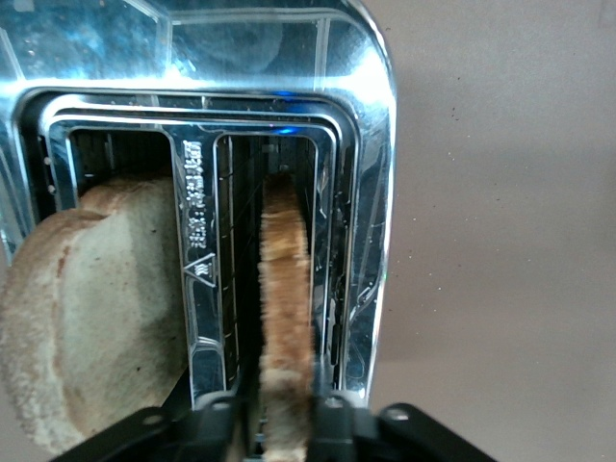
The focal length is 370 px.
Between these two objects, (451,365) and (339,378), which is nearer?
(339,378)

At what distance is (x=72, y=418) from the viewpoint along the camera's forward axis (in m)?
0.120

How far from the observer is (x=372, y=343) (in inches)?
6.49

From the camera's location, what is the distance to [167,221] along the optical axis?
0.519 feet

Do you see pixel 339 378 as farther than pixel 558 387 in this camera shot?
No

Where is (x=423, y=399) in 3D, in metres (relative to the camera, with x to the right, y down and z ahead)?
(0.122, 0.178, 0.400)

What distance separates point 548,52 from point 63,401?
0.378m

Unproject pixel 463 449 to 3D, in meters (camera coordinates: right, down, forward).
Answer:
(0.039, 0.054, 0.094)

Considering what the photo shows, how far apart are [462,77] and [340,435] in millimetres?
294

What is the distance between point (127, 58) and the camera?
4.75 inches

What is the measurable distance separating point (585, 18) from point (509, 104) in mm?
79

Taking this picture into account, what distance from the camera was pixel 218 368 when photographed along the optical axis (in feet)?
0.545

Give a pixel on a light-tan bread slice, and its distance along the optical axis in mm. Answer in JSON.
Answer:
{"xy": [97, 337], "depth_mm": 128}

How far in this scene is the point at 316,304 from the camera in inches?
6.11

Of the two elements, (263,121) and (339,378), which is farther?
(339,378)

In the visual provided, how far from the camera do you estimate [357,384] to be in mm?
170

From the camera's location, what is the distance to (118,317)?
0.139 m

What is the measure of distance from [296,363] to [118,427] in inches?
2.19
